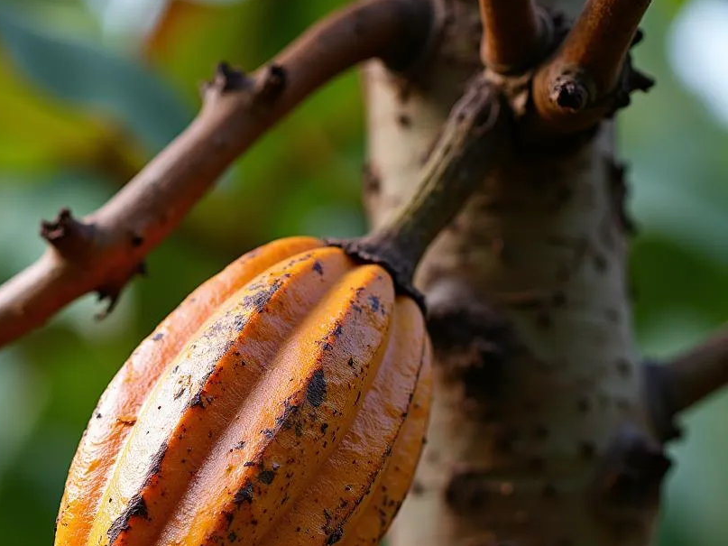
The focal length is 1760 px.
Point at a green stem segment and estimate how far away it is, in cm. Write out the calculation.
Pixel: (441, 182)
Edges: (385, 268), (502, 90)
Size in the image = √((502 - 385)² + (268 - 90)²) = 213 px
Actual size ≈ 7.2 cm
Distance = focal length × actual size / size in the image = 1760 × 7.2 / 213 = 59.5 cm
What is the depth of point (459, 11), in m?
0.66
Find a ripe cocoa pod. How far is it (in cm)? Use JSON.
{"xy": [235, 475], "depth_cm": 50.9}
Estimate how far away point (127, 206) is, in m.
0.57
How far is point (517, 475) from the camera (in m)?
0.65
